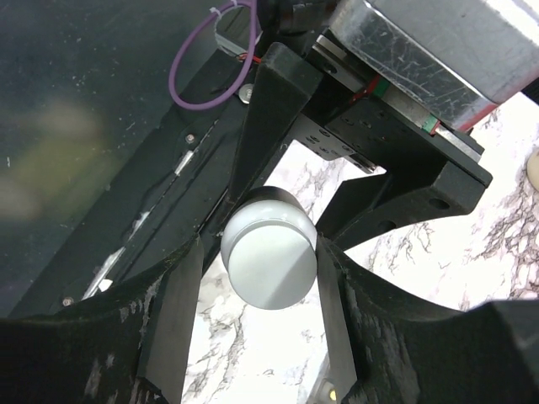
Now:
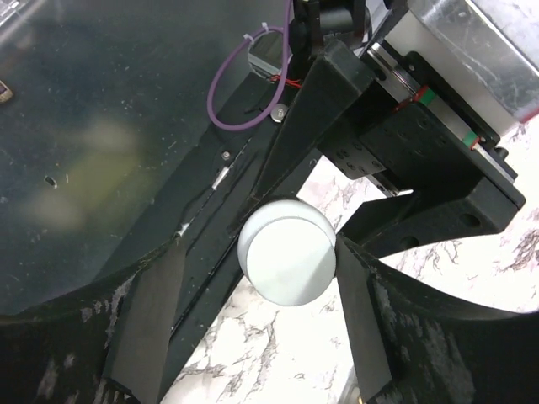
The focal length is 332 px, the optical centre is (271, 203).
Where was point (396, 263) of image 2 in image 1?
[369, 252]
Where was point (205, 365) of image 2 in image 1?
hidden
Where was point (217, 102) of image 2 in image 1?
[180, 80]
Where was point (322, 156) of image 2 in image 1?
[294, 141]
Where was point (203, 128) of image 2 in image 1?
[165, 108]
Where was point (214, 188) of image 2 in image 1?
[177, 173]
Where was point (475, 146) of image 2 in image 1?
moved
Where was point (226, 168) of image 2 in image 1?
[191, 152]
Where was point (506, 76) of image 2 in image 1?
moved
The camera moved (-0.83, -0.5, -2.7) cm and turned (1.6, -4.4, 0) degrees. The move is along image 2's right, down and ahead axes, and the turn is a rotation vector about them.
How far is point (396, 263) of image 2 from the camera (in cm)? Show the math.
In image 1: (369, 252)
Lens distortion: small
Corrected for the turn = (369, 252) rotated by (-1.6, 4.4, 0) degrees = (398, 263)
Parallax in x = 398 − 396 = 2 px, too small to triangulate
Estimated depth ≈ 43.2 cm
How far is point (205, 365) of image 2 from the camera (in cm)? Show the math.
In image 1: hidden, so can't triangulate
Estimated depth ≈ 39.8 cm
